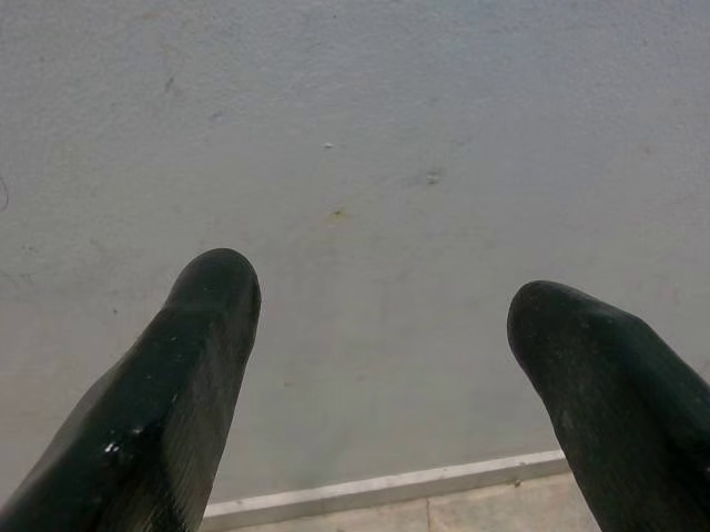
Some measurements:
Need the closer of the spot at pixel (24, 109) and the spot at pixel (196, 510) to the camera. the spot at pixel (196, 510)
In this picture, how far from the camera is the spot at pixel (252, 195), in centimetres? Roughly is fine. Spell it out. thirty-three centimetres
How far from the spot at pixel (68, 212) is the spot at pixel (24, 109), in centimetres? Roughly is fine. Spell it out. eight centimetres
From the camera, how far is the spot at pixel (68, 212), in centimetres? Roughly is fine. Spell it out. thirty-two centimetres
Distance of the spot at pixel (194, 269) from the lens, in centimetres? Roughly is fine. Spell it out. nine centimetres
